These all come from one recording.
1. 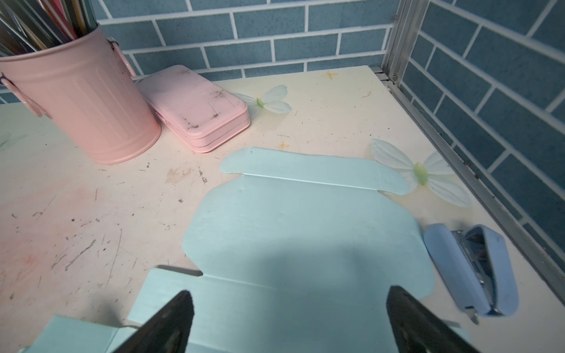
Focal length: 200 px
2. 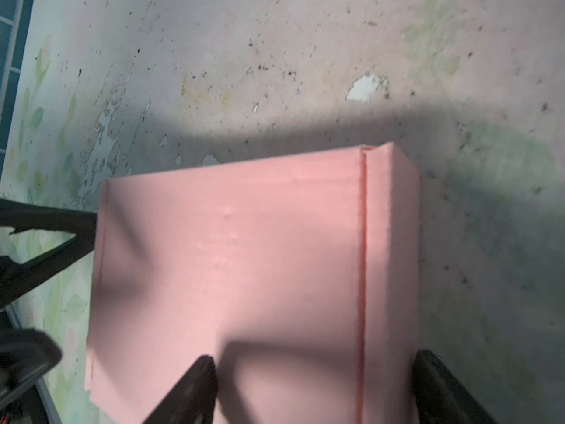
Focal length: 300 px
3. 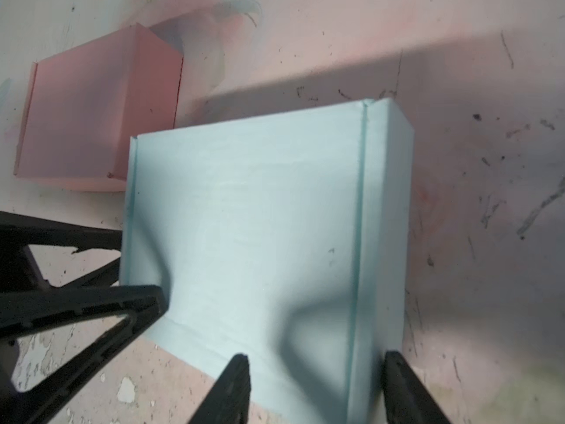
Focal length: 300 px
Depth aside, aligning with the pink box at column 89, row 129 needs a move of 160 millimeters to the left and 33 millimeters up.
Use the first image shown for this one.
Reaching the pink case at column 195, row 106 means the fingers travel 117 millimeters to the left, 55 millimeters up and 216 millimeters forward.
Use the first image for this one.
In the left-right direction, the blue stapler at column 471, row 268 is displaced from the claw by 129 millimeters to the right.
